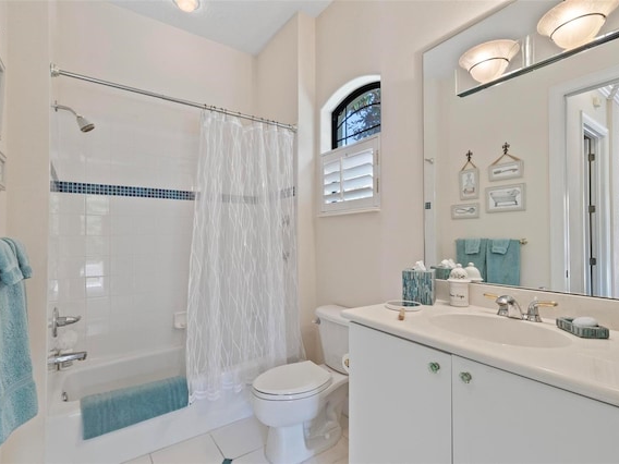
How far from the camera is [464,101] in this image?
4.59 feet

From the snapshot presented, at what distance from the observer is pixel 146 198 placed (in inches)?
86.2

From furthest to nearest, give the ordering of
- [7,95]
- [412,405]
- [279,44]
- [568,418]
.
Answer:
[279,44]
[7,95]
[412,405]
[568,418]

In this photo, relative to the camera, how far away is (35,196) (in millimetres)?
1321

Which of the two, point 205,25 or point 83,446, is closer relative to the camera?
point 83,446

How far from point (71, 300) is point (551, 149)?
2.68 metres

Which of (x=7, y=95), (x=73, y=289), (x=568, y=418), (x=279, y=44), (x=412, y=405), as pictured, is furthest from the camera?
(x=279, y=44)

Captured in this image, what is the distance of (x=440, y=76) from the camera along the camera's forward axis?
1.46 meters

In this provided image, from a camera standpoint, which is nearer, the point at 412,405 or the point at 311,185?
the point at 412,405

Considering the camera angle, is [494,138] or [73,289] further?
[73,289]

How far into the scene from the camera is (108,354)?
2.04m

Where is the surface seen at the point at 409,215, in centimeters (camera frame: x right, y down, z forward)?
(52, -9, 158)

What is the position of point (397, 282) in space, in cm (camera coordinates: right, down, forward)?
(47, 27, 163)

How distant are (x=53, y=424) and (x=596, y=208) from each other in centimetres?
239

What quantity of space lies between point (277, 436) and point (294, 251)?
3.46 feet

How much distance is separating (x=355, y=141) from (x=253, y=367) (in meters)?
1.61

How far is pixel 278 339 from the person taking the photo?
6.37 ft

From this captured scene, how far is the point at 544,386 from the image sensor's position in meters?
0.68

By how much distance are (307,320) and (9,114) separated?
1.94 m

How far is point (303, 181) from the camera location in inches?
85.6

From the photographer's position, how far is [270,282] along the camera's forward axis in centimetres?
192

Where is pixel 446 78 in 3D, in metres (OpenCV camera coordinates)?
(0.66, -0.74, 1.45)

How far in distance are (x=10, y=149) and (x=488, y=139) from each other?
2.05 m
